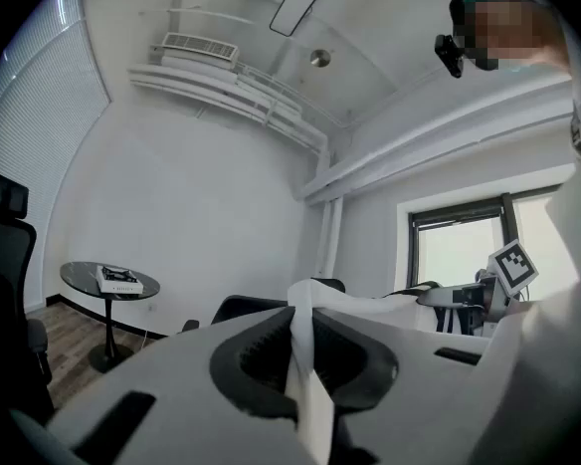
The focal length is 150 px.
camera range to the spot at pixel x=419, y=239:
1.26 m.
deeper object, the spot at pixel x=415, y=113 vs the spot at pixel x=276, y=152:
The spot at pixel x=276, y=152.
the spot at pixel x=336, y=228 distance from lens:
1.68 m.
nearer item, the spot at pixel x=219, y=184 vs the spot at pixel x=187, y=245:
The spot at pixel x=187, y=245.
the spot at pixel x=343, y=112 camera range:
1.89 m.
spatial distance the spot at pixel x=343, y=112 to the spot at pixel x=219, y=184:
2.12 m.
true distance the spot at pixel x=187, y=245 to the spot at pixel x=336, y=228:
1.66 m.
